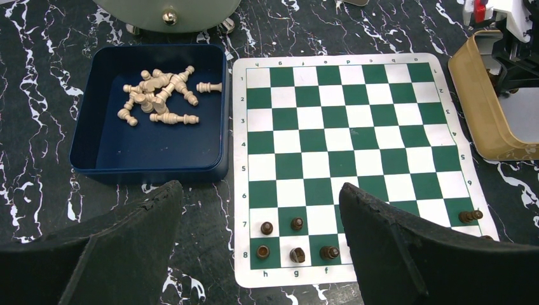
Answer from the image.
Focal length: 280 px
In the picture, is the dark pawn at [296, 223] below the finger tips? Yes.
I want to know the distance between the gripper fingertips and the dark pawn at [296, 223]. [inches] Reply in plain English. It measures 8.1 in.
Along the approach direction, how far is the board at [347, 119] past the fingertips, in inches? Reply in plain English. Around 8.5 in forward.
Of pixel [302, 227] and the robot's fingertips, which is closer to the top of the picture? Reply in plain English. The robot's fingertips are nearer the top of the picture than pixel [302, 227].
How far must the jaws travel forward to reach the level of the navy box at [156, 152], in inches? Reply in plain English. Looks like 6.5 in.
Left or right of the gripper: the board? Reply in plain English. Looks like right.
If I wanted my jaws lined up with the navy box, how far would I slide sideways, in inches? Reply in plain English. 5.9 in to the left, more or less.
